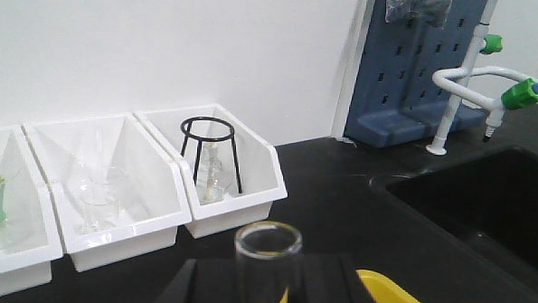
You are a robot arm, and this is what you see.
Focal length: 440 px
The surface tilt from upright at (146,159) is 6°.
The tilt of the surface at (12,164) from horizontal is 59°.
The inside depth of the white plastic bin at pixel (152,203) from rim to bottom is 4 inches.
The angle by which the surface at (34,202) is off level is 80°.
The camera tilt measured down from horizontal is 27°.
